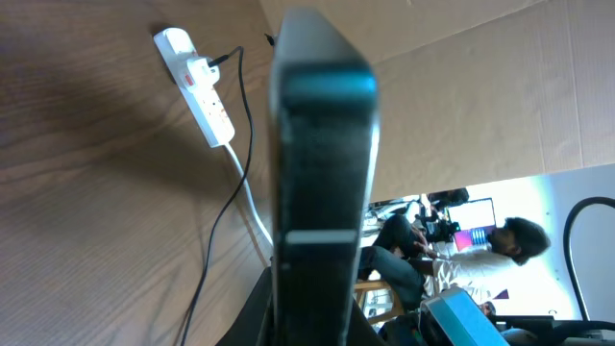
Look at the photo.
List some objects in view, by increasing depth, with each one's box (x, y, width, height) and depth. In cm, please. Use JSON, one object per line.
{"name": "white power plug", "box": [154, 28, 80, 119], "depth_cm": 49.4}
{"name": "cardboard box", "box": [260, 0, 355, 201], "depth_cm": 76.0}

